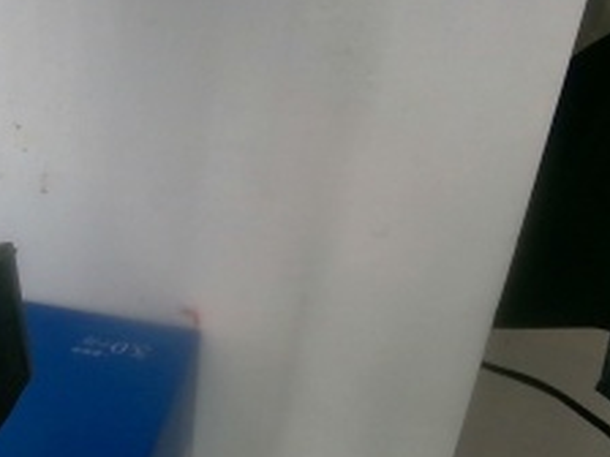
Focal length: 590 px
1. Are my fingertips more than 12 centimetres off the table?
yes
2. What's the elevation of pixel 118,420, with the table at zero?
approximately 7.7 centimetres
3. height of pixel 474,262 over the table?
approximately 0.0 centimetres
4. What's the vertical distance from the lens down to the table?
approximately 26.1 centimetres
